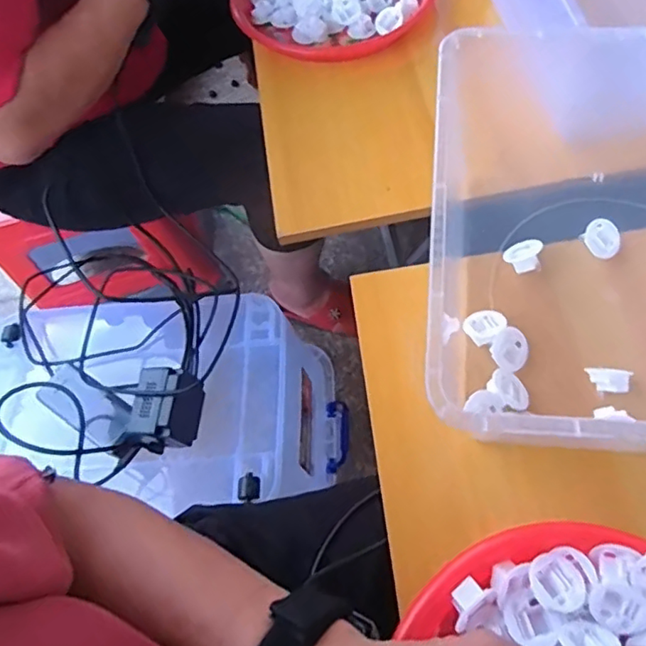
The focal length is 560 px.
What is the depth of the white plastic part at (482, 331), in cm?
43.7
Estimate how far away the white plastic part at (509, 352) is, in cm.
42.1
